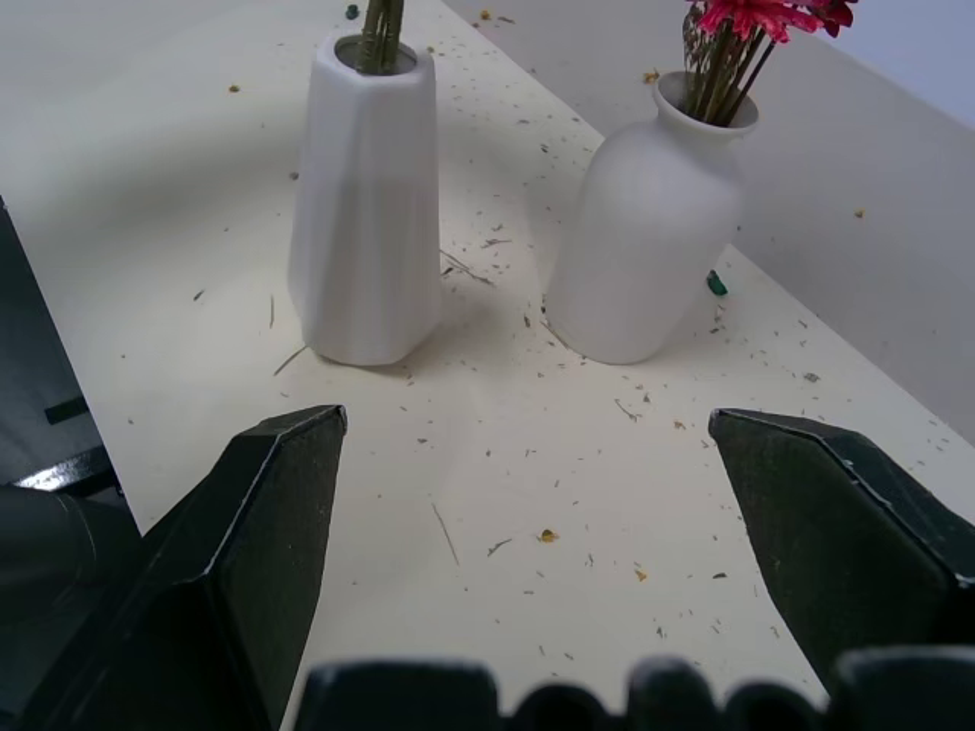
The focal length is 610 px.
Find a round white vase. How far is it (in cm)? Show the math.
Location: (661, 198)
Edges: (583, 193), (721, 249)
Apparent size = sqrt((721 - 583)**2 + (249 - 193)**2) = 149 px
Actual size ~ 7.0 cm
Depth = focal length * actual size / apparent size = 610 * 7.0 / 149 = 28.7 cm
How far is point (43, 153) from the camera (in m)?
0.362
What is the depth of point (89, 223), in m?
0.336
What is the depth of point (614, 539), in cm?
27.9
